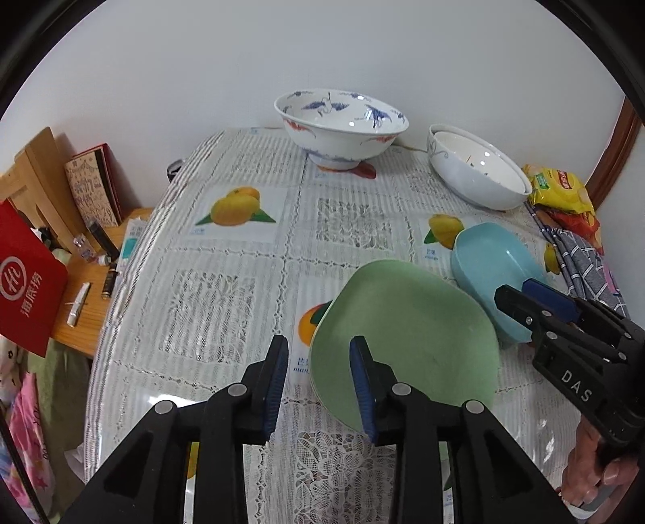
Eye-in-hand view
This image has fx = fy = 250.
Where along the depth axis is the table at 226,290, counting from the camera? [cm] The depth is 20.3 centimeters.
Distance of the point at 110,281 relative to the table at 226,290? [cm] 37.8 centimeters or so.
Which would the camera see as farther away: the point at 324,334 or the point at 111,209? The point at 111,209.
